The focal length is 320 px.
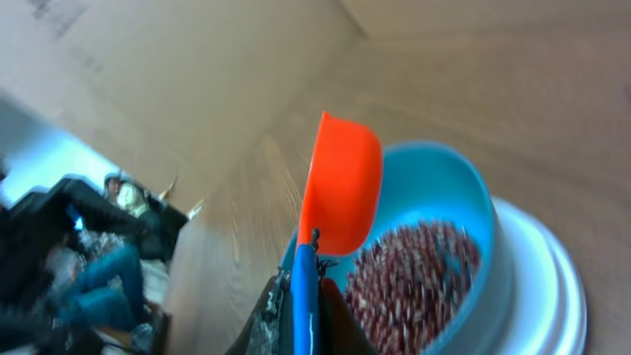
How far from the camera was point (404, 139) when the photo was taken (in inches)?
16.78

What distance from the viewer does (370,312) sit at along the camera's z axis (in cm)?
23.0

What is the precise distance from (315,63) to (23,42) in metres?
0.708

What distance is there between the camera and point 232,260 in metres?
0.567

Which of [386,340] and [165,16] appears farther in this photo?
[165,16]

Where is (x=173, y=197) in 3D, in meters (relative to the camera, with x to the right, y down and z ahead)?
(-0.427, 0.066, 0.976)

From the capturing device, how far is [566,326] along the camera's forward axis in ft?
0.557

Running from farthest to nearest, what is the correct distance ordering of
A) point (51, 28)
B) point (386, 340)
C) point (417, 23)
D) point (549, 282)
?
1. point (51, 28)
2. point (417, 23)
3. point (386, 340)
4. point (549, 282)

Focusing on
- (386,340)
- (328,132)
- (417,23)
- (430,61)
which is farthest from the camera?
(417,23)

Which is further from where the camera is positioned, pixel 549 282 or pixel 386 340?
pixel 386 340

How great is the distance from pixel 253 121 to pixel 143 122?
298 mm

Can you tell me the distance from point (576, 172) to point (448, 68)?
0.891ft

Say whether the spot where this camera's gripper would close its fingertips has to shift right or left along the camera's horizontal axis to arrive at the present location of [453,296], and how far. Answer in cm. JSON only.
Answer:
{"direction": "right", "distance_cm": 8.7}

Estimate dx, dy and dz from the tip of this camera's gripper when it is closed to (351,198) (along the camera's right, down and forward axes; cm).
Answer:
(1.5, -2.6, 3.2)

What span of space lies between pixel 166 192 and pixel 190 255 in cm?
30.4

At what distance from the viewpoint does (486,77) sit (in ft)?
1.271

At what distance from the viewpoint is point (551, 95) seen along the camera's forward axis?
11.86 inches

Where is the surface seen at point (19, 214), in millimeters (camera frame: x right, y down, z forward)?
(-239, 31, 259)

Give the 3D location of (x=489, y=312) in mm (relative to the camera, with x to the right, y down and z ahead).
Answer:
(89, 69, 160)

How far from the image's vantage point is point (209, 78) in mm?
866

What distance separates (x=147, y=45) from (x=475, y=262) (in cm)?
88.2

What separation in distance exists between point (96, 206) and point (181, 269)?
18.97 inches

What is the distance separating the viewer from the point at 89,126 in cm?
84.6

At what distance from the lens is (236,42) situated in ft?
2.794

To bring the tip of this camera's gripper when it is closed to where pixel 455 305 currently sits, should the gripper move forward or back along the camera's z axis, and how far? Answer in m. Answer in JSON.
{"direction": "forward", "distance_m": 0.097}

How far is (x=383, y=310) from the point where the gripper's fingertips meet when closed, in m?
0.150

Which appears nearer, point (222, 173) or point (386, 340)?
point (386, 340)
